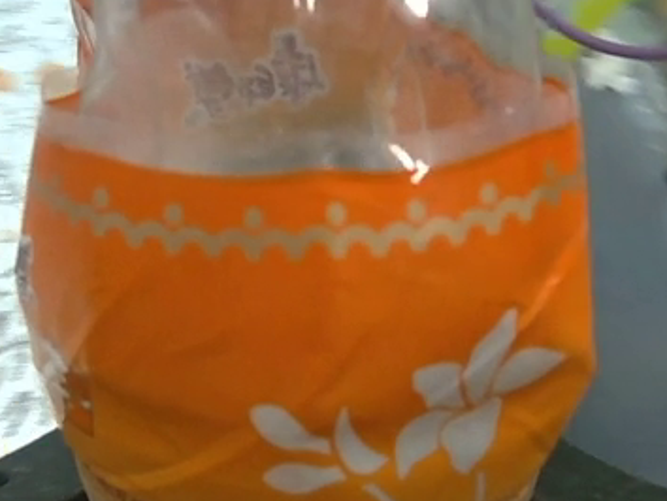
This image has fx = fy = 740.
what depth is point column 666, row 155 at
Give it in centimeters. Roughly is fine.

76cm.

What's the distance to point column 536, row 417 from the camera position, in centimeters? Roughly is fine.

7cm.

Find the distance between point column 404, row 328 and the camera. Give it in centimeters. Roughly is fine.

6cm.

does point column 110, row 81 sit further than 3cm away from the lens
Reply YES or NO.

YES.

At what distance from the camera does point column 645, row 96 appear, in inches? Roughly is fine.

32in.

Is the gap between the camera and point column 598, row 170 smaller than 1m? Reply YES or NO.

YES.

